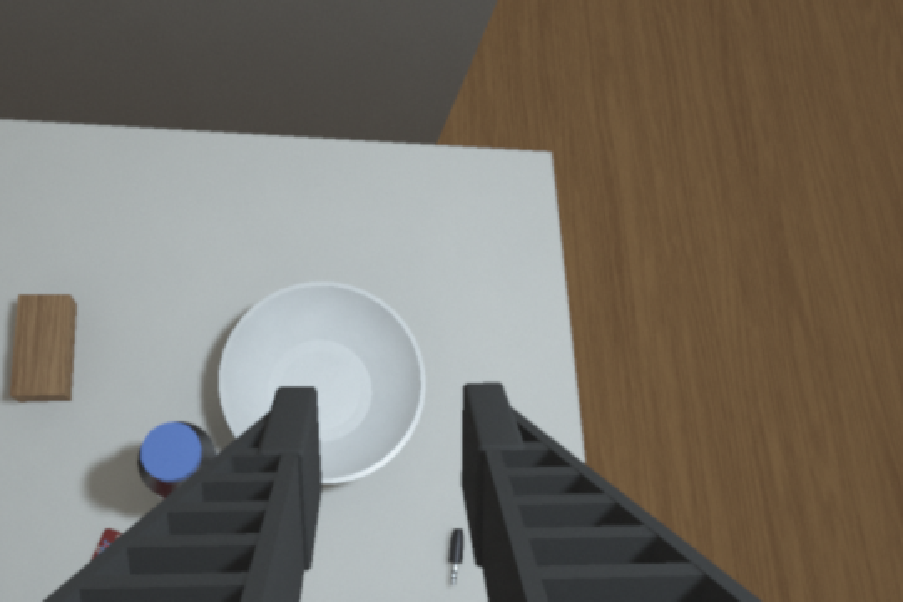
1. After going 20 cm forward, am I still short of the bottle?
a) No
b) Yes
b)
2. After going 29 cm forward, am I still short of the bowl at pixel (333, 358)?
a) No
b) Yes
b)
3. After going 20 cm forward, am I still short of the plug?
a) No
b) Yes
b)
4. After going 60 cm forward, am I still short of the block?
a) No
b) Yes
a)
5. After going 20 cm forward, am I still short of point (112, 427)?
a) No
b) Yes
b)
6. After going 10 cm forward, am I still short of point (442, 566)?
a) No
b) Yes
b)
